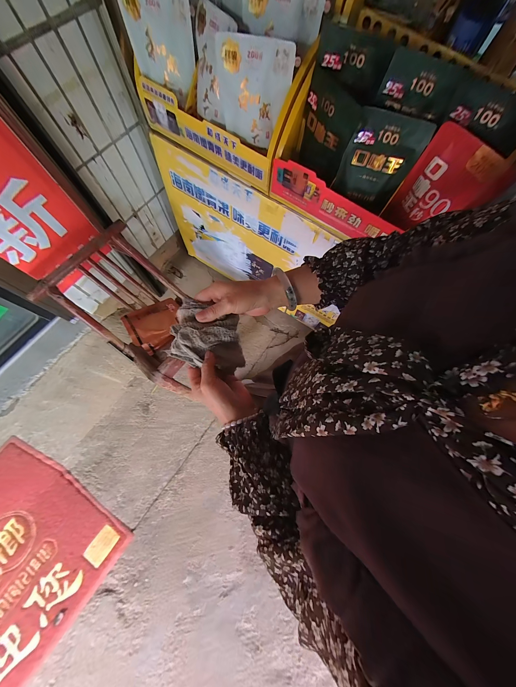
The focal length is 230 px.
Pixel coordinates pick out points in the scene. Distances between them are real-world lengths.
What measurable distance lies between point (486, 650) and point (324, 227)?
74.2cm

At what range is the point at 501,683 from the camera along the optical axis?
8.1 centimetres

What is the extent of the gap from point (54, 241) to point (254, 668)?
179.9 cm

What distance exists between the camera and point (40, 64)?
0.516 meters

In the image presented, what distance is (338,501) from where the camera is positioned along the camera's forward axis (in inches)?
5.66

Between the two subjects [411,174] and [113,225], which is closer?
[411,174]

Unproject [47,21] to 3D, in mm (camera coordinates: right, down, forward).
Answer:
(-451, -692, 488)

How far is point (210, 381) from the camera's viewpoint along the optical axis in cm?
31.0

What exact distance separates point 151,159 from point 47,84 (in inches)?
12.85

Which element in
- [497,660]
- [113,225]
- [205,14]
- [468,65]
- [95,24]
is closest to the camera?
[497,660]

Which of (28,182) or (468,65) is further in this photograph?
(28,182)

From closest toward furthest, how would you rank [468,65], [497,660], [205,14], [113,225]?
[497,660]
[468,65]
[205,14]
[113,225]

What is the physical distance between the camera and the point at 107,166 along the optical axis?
0.748 metres

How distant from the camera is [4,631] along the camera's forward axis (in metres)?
0.907

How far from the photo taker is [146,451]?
110.5cm

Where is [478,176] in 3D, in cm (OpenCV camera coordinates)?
(40.7, -30.7, 41.8)

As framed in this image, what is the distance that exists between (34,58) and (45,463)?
1.372 meters

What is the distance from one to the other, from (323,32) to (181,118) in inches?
15.47

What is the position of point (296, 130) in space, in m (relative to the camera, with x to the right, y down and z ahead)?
(0.095, -0.521, 0.555)

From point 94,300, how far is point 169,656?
152.1 cm

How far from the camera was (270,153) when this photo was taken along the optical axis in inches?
24.37

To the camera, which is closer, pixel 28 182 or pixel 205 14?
pixel 205 14

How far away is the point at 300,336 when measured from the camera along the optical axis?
1.256 metres
